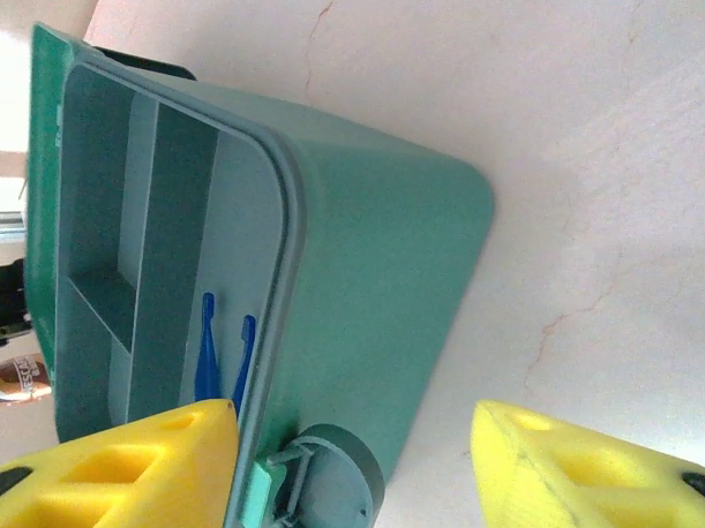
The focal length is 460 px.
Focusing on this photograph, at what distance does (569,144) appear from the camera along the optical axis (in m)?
0.183

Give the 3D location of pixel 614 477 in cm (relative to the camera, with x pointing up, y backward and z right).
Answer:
(-3.3, -7.0, 4.0)

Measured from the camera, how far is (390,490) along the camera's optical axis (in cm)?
26.8

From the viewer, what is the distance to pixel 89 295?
22.2cm

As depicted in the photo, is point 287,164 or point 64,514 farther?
point 287,164

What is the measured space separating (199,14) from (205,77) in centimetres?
4.7

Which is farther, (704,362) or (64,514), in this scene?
(704,362)

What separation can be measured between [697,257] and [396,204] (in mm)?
111

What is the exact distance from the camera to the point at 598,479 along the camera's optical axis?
0.072 m

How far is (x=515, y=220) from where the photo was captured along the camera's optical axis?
7.92 inches

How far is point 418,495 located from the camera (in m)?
0.255

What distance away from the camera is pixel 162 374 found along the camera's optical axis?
19.7 cm

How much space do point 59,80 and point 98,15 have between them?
0.192m

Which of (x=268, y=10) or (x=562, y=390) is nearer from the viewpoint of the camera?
(x=562, y=390)

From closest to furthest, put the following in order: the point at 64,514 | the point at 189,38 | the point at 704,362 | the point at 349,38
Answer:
the point at 64,514 → the point at 704,362 → the point at 349,38 → the point at 189,38

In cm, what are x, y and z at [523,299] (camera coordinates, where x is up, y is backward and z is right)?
(-1.6, -20.3, 7.6)

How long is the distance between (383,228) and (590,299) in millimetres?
101

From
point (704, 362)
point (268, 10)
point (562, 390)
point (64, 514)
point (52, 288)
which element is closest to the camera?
point (64, 514)

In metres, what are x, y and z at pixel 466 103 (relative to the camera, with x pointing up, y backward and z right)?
(0.075, -0.210, 0.053)

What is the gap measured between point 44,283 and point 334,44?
1.067ft

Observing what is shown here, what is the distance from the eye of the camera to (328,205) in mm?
117

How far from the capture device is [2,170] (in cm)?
63.1

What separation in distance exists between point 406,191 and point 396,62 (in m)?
0.114
